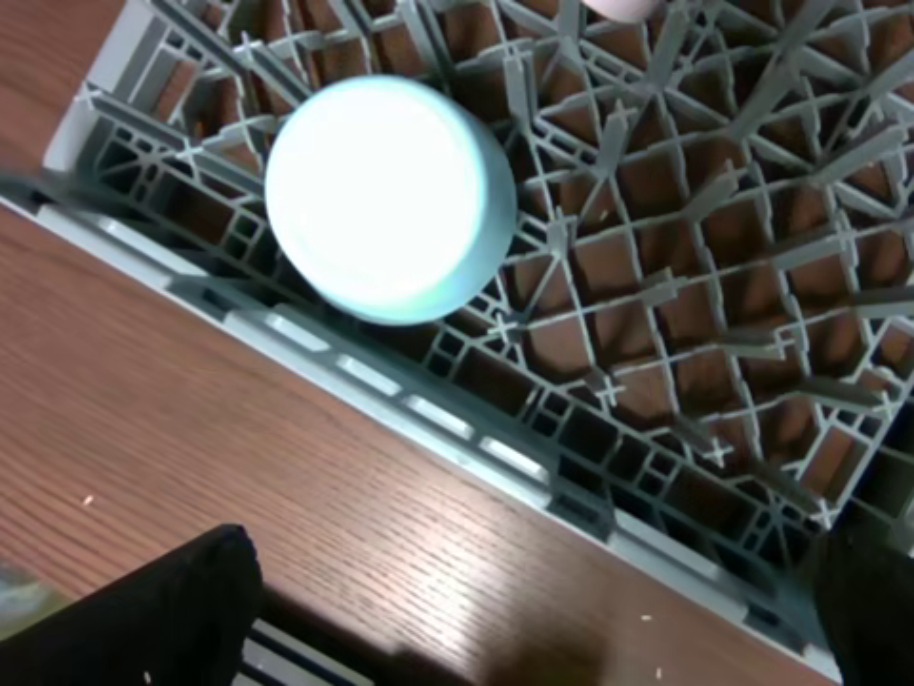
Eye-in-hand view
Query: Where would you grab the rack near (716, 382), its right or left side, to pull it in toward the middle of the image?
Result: left
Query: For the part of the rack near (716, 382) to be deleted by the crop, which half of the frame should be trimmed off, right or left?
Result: right
